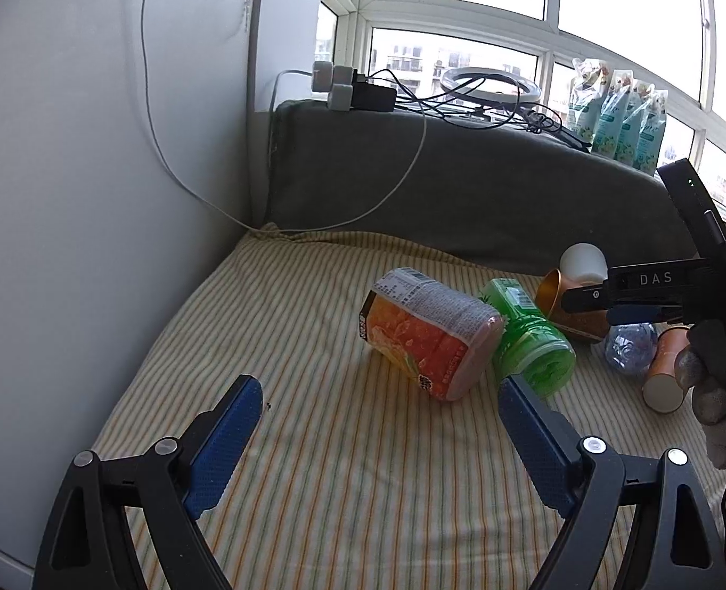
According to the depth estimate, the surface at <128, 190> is 25.2 centimeters from the camera.
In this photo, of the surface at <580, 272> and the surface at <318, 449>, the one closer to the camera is the surface at <318, 449>.
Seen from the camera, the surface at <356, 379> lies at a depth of 26.9 centimeters.
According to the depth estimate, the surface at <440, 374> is 21.6 centimeters from the camera.
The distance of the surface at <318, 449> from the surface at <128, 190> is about 29.4 centimeters.
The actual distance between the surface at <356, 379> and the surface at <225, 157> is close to 36.7 centimeters.
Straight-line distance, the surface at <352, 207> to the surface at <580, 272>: 33.0 centimeters.
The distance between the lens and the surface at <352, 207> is 47.8 centimeters.
